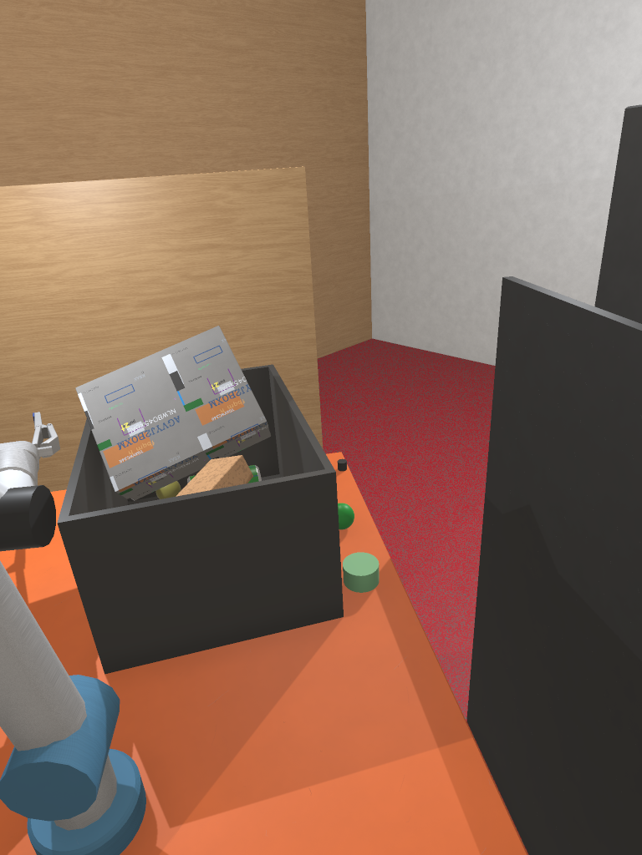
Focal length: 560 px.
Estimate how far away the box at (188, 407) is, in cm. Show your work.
Physical span ≈ 22.3 cm
Edge pixels: (98, 447), (247, 382)
Apparent span = √((247 − 98)² + (447 − 382)²) = 163 px
Distance from the camera = focal length × physical span ÷ apparent span = 560 × 22.3 ÷ 163 = 76.6 cm
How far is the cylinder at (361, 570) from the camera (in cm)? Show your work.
Physical span ≈ 5.6 cm
Edge pixels: (361, 552), (361, 592)
Apparent span = 592 − 552 = 40 px
Distance from the camera = focal length × physical span ÷ apparent span = 560 × 5.6 ÷ 40 = 78.4 cm
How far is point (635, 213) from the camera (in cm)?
126.1
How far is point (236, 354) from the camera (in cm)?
135.0
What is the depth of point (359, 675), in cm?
65.5
